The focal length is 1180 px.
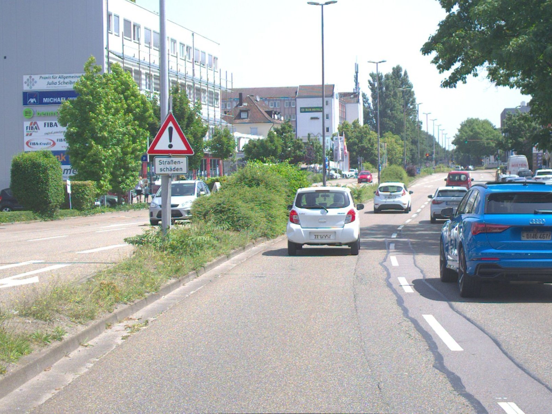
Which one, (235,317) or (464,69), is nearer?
(235,317)

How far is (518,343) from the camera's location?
11700 mm

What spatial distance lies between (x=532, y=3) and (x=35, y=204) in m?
28.6

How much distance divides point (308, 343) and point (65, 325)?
238 cm

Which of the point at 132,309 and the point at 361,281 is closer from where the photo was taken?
the point at 132,309

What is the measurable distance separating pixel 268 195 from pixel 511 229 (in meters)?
18.8

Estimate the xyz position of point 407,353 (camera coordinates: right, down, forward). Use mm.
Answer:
(1224, 1351, 10983)

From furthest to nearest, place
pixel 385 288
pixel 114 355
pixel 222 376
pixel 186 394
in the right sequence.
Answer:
pixel 385 288
pixel 114 355
pixel 222 376
pixel 186 394

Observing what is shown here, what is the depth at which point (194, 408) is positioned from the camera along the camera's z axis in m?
8.25

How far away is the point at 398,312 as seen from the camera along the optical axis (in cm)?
1458

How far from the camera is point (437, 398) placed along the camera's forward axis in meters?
8.63

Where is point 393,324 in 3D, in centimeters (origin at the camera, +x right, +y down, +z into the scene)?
(132, 131, 1326)

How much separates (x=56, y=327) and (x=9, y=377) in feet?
7.69

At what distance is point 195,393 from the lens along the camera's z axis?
875 cm

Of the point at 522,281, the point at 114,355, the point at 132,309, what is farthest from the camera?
the point at 522,281

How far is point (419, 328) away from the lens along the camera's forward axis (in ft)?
42.5

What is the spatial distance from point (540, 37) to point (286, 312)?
15.7 meters

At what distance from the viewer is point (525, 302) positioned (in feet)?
52.1

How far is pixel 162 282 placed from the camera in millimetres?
16386

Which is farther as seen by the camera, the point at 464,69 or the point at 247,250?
the point at 464,69

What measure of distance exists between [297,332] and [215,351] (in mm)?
1628

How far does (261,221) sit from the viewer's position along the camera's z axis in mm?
31190

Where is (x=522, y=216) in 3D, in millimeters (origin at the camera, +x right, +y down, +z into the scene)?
(3181, 127, 15217)
